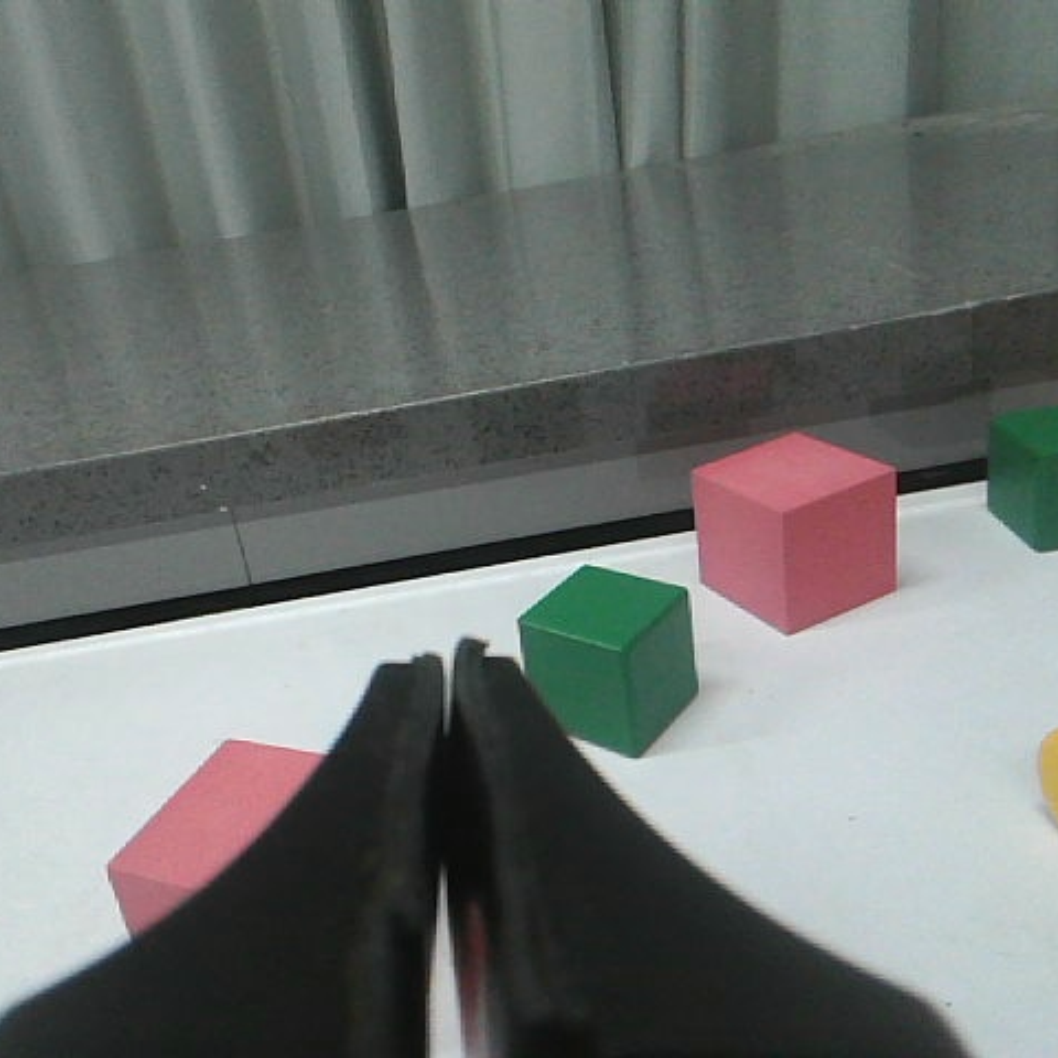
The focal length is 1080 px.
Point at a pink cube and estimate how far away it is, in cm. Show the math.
Pixel: (799, 538)
Edges: (699, 541), (894, 522)
Apparent size = √((894 − 699)² + (541 − 522)²) = 196 px
Physical size ≈ 8.2 cm
Distance from the camera = focal length × physical size / apparent size = 1080 × 8.2 / 196 = 45.2 cm
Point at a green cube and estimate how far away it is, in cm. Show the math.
Pixel: (607, 640)
Edges: (555, 589), (677, 711)
Apparent size = √((677 − 555)² + (711 − 589)²) = 173 px
Physical size ≈ 6.6 cm
Distance from the camera = focal length × physical size / apparent size = 1080 × 6.6 / 173 = 41.2 cm
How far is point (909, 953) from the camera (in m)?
0.311
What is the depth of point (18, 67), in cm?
101.8
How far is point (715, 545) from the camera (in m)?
0.487
